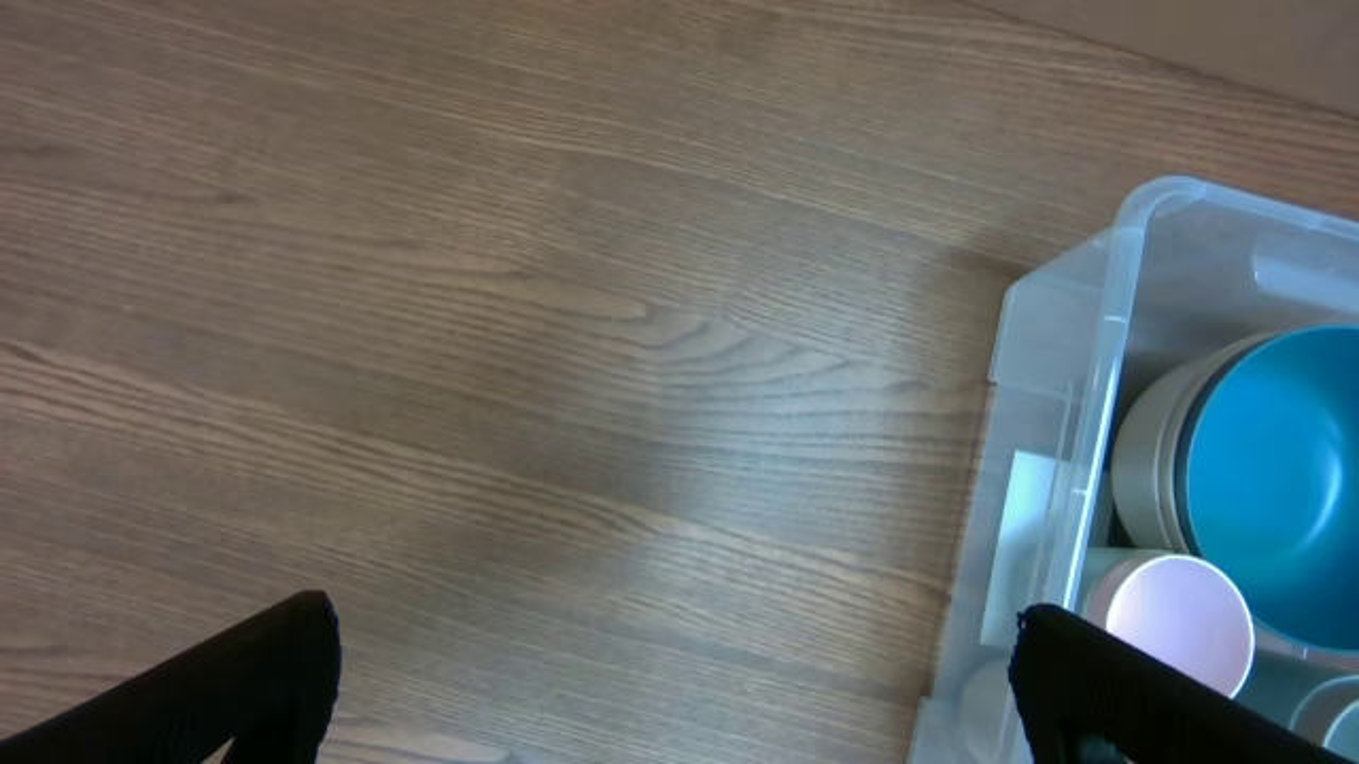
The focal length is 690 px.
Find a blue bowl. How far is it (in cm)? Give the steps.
Position in the image: (1266, 465)
Edge pixels: (1267, 342), (1267, 624)
Span in pixels = 624 - 342 = 282 px
Actual span ≈ 16.0 cm
Depth = focal length × actual span / span in pixels = 690 × 16.0 / 282 = 39.1 cm
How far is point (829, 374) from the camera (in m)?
0.440
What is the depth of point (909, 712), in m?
0.432
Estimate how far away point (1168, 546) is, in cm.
37.6
